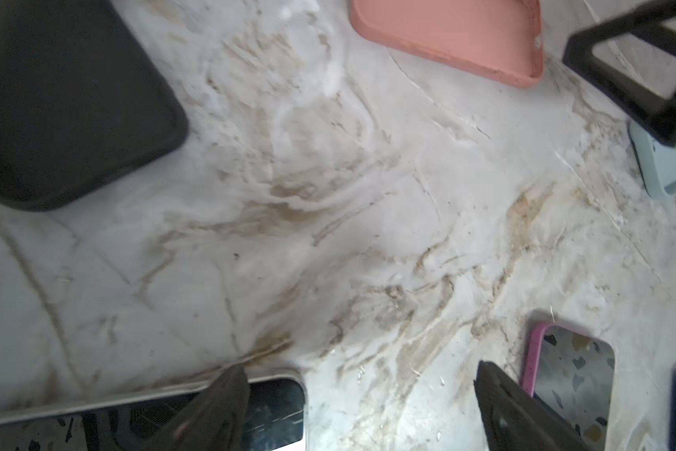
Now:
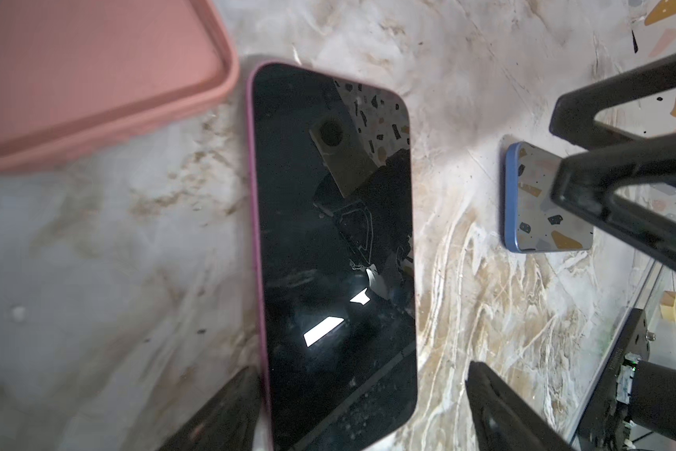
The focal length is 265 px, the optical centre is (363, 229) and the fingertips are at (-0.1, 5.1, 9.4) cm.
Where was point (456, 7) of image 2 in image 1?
[644, 266]
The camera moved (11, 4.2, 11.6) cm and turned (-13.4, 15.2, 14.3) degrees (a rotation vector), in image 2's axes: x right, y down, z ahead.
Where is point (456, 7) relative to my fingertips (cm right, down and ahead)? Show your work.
In image 1: (644, 266)
Lens distortion: small, but non-square pixels can throw off triangulation
Estimated depth ≈ 15.9 cm
Right of the camera ≈ 5.6 cm
Down from the camera ≈ -12.5 cm
Offset = (right, down, depth) − fingertips = (5.6, -12.5, 15.9) − (-0.1, 5.1, 9.4) = (5.7, -17.6, 6.5) cm
Would closing now pinch that exact spot? no
